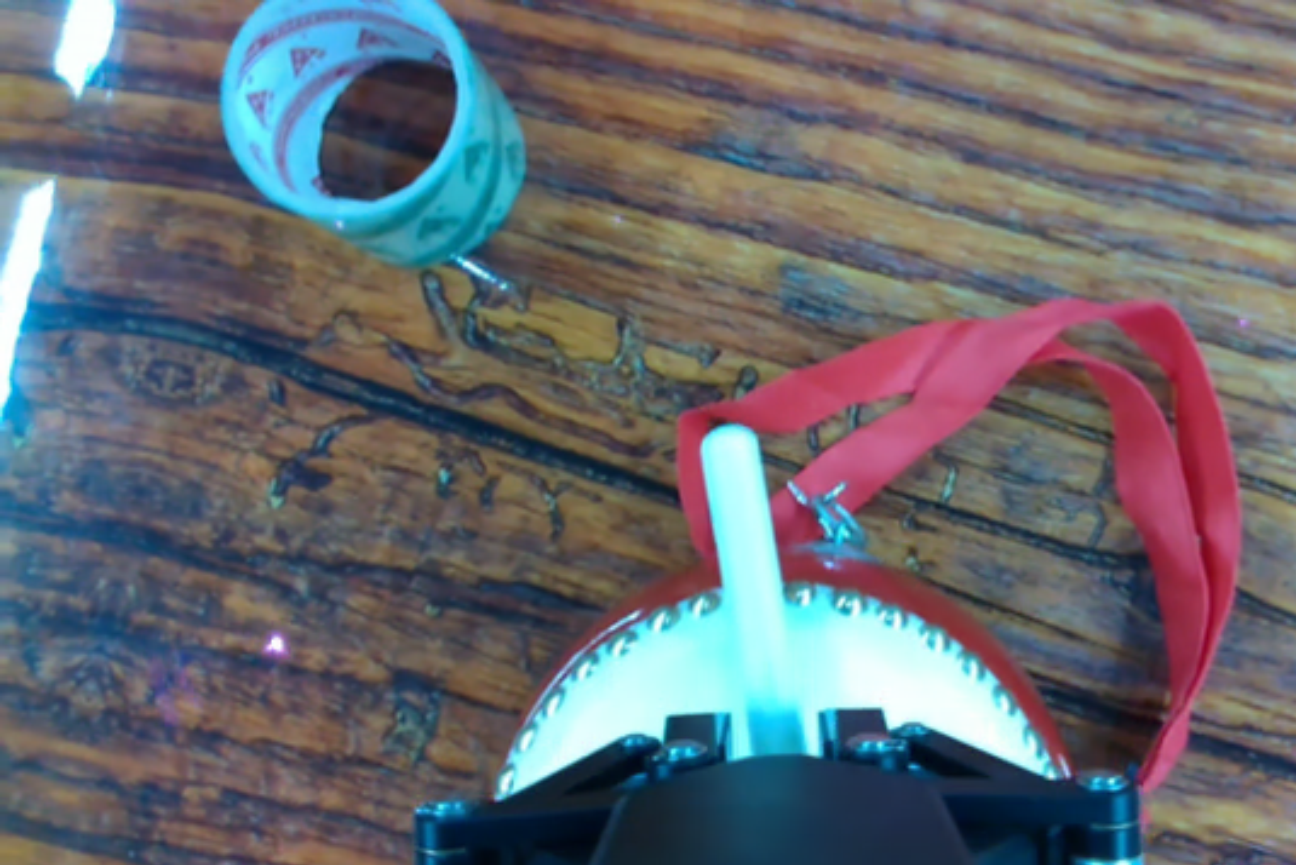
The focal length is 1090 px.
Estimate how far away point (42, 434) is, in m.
0.428
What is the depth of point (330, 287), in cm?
42.8
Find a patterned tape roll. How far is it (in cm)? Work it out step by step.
Pixel: (308, 44)
Endpoints: (226, 133), (519, 133)
Apparent size = 519 - 226 = 293 px
True size: about 9.8 cm
Distance = focal length * true size / apparent size = 1090 * 9.8 / 293 = 36.5 cm
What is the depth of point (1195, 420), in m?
0.395
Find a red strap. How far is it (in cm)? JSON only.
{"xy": [950, 362], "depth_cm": 40.2}
